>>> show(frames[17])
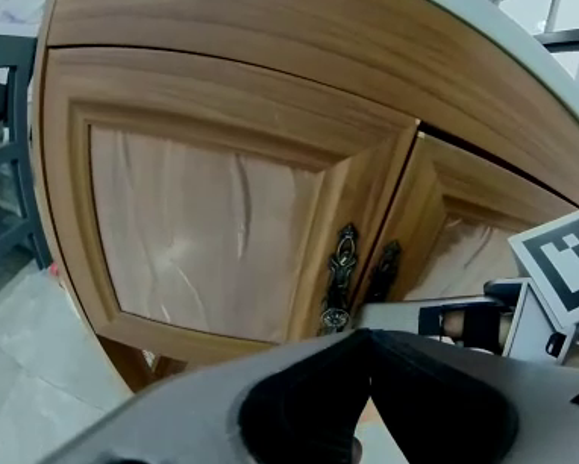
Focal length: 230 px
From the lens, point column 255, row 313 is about 20 cm away.
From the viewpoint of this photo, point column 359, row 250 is 16 cm away.
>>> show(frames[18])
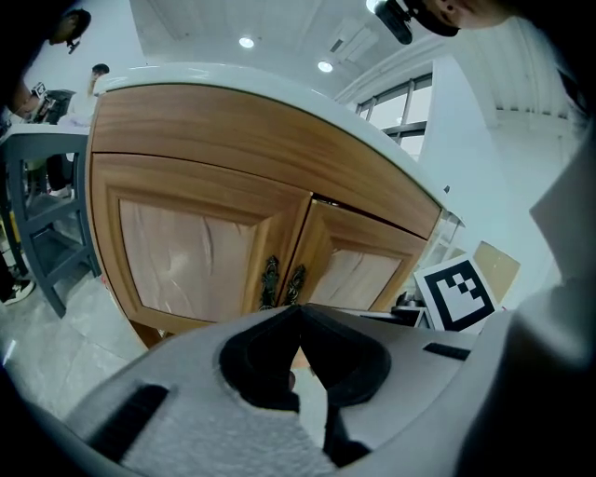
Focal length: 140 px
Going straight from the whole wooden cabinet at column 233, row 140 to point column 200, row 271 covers 15 cm.
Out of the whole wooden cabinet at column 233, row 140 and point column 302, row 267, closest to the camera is the whole wooden cabinet at column 233, row 140.
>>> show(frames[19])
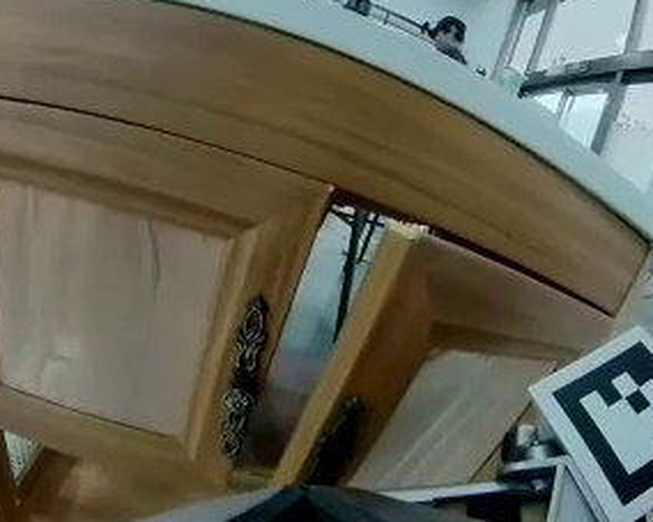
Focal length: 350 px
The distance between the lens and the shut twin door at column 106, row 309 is 21 cm.
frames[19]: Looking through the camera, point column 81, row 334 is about 21 cm away.
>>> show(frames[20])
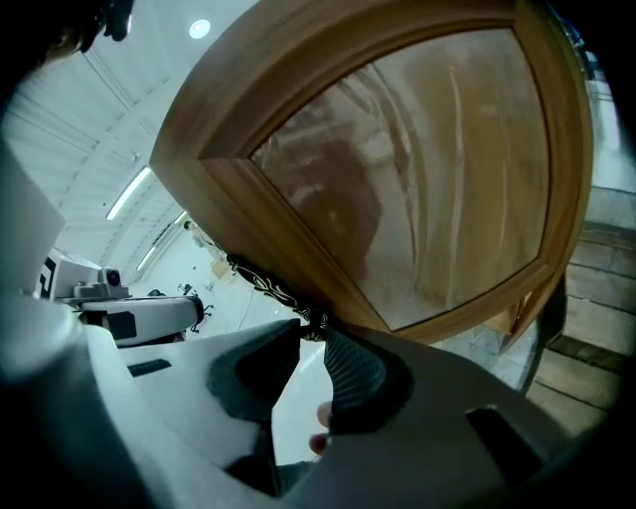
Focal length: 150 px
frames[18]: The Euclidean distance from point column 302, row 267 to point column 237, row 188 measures 12 cm.
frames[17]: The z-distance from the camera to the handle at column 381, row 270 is 17 cm.
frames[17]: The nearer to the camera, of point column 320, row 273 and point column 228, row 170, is point column 228, row 170.
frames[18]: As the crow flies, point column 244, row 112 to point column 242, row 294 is 20 cm.
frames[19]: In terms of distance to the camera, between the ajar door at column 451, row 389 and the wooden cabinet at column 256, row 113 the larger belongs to the ajar door.
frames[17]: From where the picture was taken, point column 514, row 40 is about 7 cm away.
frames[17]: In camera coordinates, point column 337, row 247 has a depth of 16 cm.
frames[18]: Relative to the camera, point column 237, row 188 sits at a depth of 12 cm.
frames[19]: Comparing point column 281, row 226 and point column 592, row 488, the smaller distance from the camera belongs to point column 592, row 488.
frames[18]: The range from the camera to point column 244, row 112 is 10 cm.
